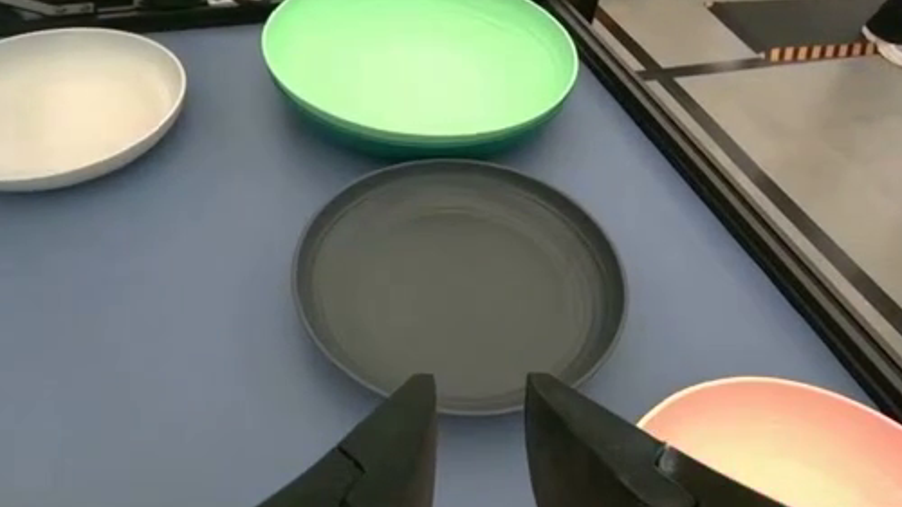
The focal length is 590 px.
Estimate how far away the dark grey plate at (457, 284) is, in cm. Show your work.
Actual size ≈ 19.3 cm
Edges: (294, 288), (625, 288)
Size in the image = 625 - 294 = 331 px
Depth = focal length · actual size / size in the image = 590 · 19.3 / 331 = 34.4 cm
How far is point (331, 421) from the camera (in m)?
0.301
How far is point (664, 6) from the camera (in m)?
2.455
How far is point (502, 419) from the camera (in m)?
0.307
